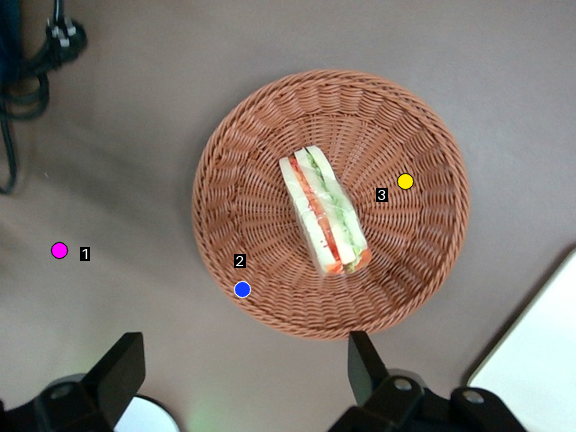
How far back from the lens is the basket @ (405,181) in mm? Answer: 396
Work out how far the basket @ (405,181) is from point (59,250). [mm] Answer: 450
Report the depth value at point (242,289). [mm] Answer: 406
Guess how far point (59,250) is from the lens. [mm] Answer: 460
